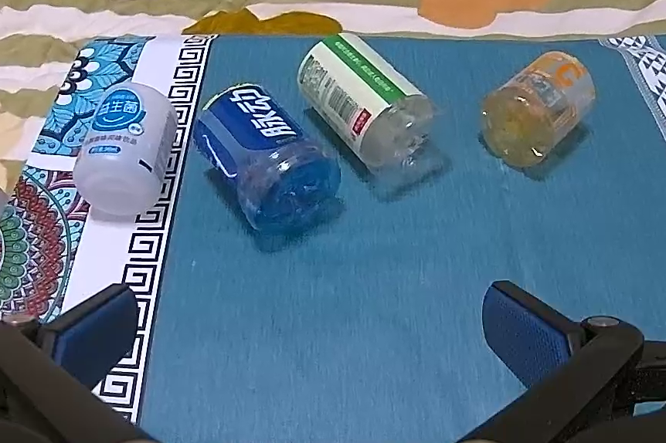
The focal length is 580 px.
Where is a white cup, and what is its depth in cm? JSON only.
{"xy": [125, 150], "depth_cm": 34.8}
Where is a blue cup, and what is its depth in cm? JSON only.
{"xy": [267, 156], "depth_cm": 33.7}
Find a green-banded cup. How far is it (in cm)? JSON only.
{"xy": [367, 107], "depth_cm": 36.9}
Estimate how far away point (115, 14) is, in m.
0.882
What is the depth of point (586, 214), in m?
0.373
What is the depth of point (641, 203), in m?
0.377
